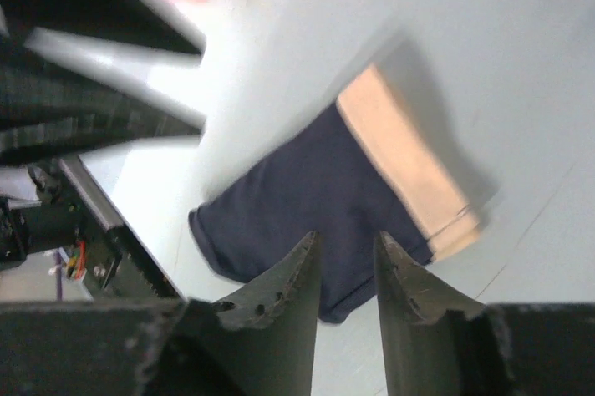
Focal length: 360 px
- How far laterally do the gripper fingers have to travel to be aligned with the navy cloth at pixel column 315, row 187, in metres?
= left: 0.03
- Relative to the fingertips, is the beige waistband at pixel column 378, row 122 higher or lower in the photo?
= Higher
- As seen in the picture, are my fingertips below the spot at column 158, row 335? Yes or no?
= No
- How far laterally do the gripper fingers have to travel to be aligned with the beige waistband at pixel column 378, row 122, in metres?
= right: 0.02
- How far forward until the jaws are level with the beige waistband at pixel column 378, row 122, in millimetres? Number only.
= 115
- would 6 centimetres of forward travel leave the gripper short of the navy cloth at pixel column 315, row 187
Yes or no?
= Yes
